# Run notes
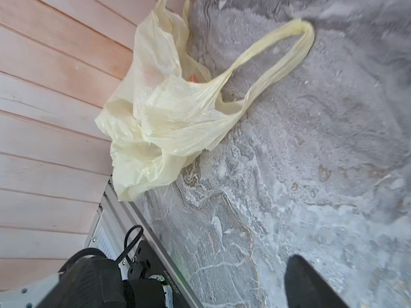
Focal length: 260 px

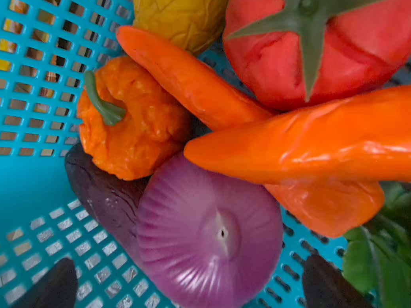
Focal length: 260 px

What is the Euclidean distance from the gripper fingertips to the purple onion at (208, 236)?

It measures 2.6 centimetres.

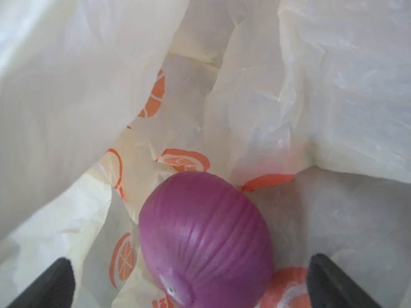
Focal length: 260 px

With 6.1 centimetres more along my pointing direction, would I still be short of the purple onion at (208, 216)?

nope

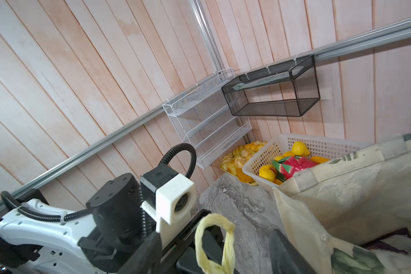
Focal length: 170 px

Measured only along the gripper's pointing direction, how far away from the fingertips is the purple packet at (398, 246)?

14.0 centimetres along the approach axis.

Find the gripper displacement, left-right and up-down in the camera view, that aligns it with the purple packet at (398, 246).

36.4 centimetres right and 22.3 centimetres down, roughly.

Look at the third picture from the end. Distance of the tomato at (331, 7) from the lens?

Estimated at 8.5 centimetres.

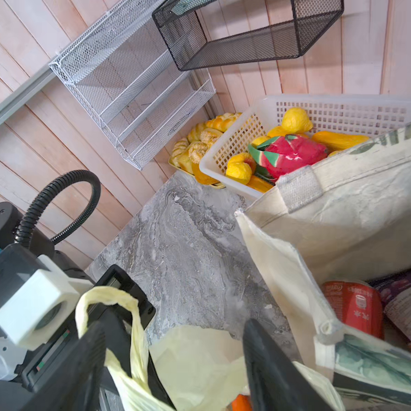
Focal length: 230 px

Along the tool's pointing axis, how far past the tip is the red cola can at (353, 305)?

Approximately 14.0 centimetres.

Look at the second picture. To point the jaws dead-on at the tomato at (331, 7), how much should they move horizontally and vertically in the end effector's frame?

Shift it 4.8 centimetres right and 8.0 centimetres up.

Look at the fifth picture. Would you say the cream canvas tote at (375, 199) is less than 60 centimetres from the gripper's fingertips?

yep

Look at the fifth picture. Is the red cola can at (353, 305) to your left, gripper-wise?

nope

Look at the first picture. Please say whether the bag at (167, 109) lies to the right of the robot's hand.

nope

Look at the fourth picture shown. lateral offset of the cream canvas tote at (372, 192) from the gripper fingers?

For the cream canvas tote at (372, 192): 30.4 centimetres right.

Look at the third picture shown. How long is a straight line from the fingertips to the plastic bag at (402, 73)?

About 9.5 centimetres from the plastic bag at (402, 73).

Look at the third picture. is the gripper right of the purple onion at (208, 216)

nope

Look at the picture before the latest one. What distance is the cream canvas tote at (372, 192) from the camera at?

It's 31.4 centimetres away.

